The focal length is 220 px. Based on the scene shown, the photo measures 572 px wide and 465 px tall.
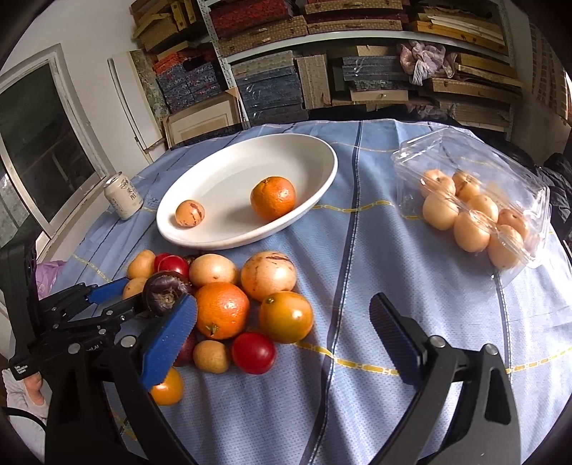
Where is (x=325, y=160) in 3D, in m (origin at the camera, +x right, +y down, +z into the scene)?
(0.056, -0.099, 0.275)

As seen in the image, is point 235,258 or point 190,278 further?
point 235,258

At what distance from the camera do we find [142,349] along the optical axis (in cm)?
6.3

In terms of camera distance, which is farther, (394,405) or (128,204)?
(128,204)

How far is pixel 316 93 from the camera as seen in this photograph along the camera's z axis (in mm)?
1131

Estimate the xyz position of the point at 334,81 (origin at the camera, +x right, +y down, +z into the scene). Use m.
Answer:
(0.321, -0.964, 1.101)

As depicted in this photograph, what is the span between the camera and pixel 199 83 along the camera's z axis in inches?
47.56

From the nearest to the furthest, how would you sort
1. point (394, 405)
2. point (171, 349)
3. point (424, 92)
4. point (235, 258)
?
point (171, 349) → point (394, 405) → point (235, 258) → point (424, 92)

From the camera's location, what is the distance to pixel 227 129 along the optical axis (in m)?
0.66

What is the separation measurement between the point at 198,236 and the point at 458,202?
0.29 meters

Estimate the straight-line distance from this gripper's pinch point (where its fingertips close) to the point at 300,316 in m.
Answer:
0.02

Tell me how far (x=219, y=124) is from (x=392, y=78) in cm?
112.1

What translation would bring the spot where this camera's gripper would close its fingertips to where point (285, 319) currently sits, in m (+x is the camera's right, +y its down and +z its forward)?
(0.001, 0.018, 0.006)

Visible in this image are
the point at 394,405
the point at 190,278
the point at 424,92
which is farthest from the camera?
the point at 424,92

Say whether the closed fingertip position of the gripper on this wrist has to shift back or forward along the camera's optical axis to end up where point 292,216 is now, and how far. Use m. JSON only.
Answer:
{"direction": "forward", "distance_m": 0.071}

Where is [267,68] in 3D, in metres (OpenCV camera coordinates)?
(-0.094, -1.020, 1.054)

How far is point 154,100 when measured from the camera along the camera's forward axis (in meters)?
1.25

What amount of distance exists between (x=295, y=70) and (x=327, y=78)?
19.9 centimetres

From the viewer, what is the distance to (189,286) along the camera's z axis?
0.16 metres

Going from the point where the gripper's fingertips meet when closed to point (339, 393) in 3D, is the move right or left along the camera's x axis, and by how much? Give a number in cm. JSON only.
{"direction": "right", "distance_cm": 3.7}

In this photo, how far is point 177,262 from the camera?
0.18 metres

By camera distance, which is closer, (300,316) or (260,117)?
(300,316)

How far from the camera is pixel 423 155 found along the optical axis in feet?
0.63

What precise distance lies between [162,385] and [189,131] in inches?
63.04

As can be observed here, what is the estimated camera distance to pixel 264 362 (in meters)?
0.13

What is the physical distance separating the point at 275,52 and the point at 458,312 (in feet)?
4.75

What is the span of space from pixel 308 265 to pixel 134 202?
0.39m
